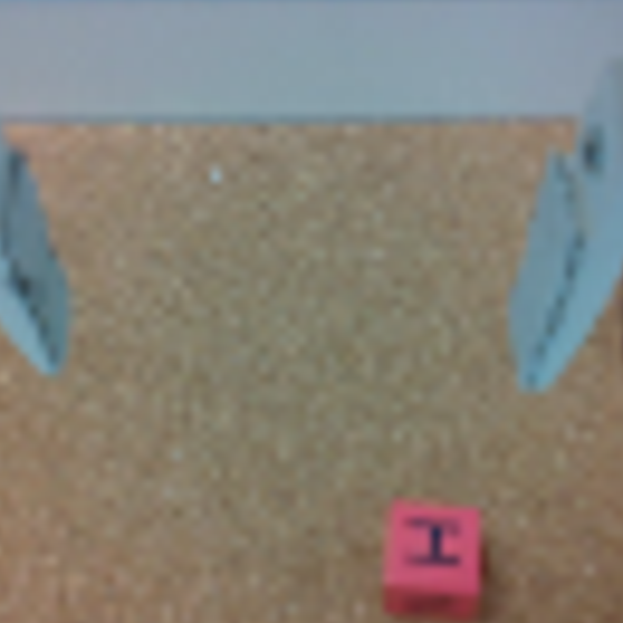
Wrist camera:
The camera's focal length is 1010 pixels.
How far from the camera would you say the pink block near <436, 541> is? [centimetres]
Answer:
Its depth is about 38.6 cm.
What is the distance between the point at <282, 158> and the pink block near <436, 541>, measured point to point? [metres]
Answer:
Somewhere around 0.236 m.
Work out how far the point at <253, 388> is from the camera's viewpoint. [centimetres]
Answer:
I'd say 46.4 cm.
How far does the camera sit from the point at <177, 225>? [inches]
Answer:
About 20.4 in from the camera.
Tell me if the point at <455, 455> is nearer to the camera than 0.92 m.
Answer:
Yes.
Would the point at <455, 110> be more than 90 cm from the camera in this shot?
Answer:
No.
